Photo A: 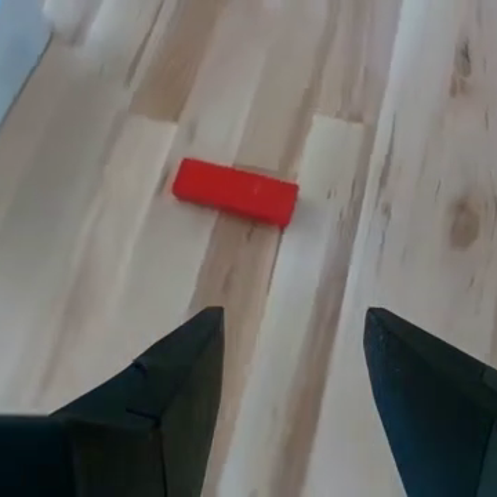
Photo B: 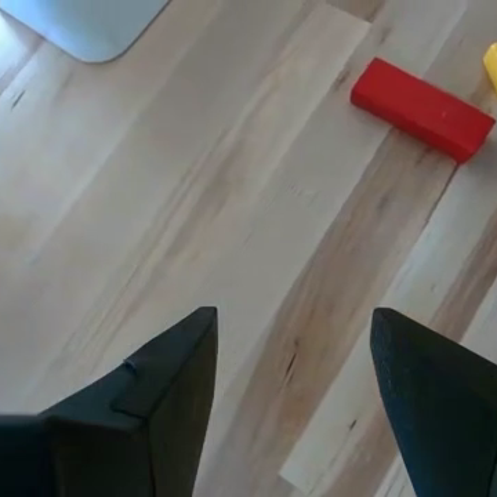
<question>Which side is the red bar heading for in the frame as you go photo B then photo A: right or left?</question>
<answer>Left</answer>
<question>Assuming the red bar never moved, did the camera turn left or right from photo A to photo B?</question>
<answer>Left</answer>
